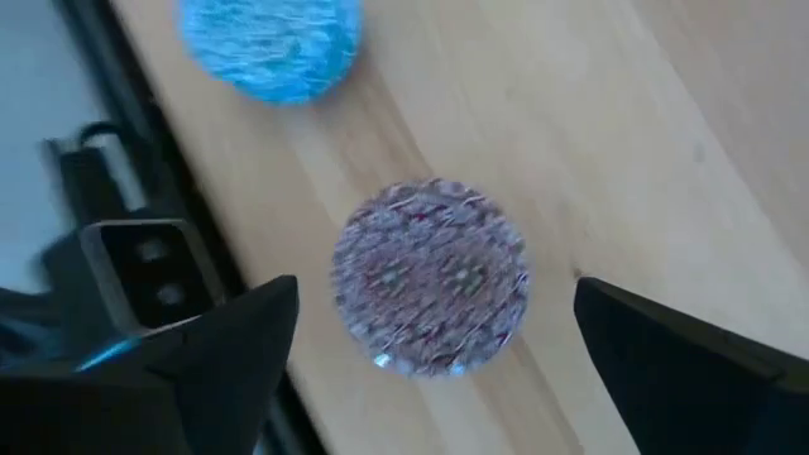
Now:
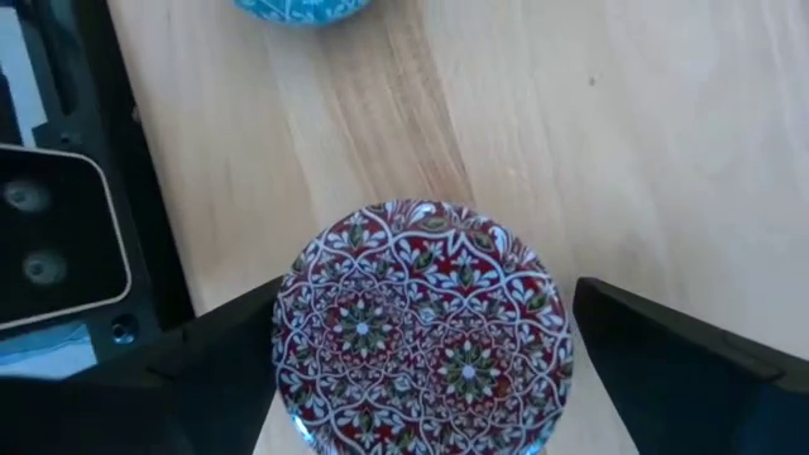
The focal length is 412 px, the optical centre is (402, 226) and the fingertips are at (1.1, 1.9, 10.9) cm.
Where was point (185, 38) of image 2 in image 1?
[224, 129]
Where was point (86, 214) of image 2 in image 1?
[183, 258]
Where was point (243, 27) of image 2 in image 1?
[263, 114]
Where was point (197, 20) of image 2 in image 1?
[231, 115]
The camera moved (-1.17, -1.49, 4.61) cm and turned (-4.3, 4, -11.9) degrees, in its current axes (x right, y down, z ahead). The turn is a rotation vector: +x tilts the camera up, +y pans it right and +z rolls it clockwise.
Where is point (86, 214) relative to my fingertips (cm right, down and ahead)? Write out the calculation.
In image 1: (183, 258)
Lens distortion: small
With the camera's turn undone = (183, 258) rotated by (4.3, -4, 11.9) degrees = (146, 177)
Parallax in x = 146 - 86 = 60 px
Pixels from centre = 146 - 402 = -256 px
Depth = (focal length * move right - pixels from centre * move ahead) / parallax = (412 * (-1.17) - (-256) * 4.61) / 60 = (-482.04 - (-1180.16)) / 60 = 698.12 / 60 = 11.6 cm
Right of the camera = (x - centre x) * depth / focal length = (86 - 402) * 11.6 / 412 = -8.9 cm
Down from the camera = (y - centre y) * depth / focal length = (214 - 226) * 11.6 / 412 = -0.3 cm
Offset = (right, down, depth) - fingertips = (-8.9, -0.3, 11.6) - (1.1, 1.9, 10.9) = (-10.0, -2.2, 0.7) cm
Is that point where the fingertips would close? no
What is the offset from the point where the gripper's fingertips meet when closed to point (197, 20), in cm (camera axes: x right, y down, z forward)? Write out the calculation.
In image 1: (231, 115)
Lens distortion: small
With the camera's turn undone = (231, 115) rotated by (4.3, -4, 11.9) degrees = (223, 39)
Parallax in x = 223 - 197 = 26 px
Pixels from centre = 223 - 402 = -179 px
Depth = (focal length * move right - pixels from centre * move ahead) / parallax = (412 * (-1.17) - (-179) * 4.61) / 26 = (-482.04 - (-825.19)) / 26 = 343.15 / 26 = 13.2 cm
Right of the camera = (x - centre x) * depth / focal length = (197 - 402) * 13.2 / 412 = -6.6 cm
Down from the camera = (y - centre y) * depth / focal length = (20 - 226) * 13.2 / 412 = -6.6 cm
Offset = (right, down, depth) - fingertips = (-6.6, -6.6, 13.2) - (1.1, 1.9, 10.9) = (-7.7, -8.5, 2.3) cm
Is that point where the fingertips would close? no
